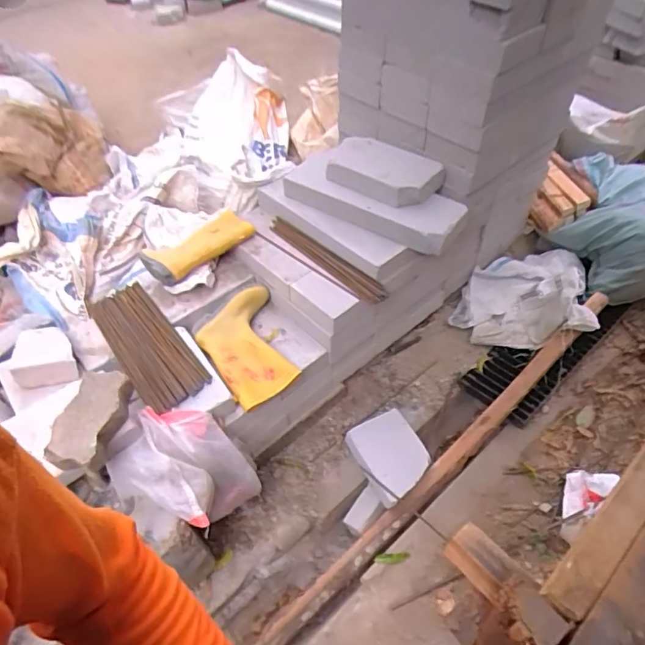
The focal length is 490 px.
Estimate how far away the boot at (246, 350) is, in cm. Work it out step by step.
Edges: (226, 303), (285, 389)
Physical span ≈ 32.3 cm
Apparent span = √((285 - 226)² + (389 - 303)²) = 104 px
Depth = focal length × physical span / apparent span = 490 × 32.3 / 104 = 152.2 cm
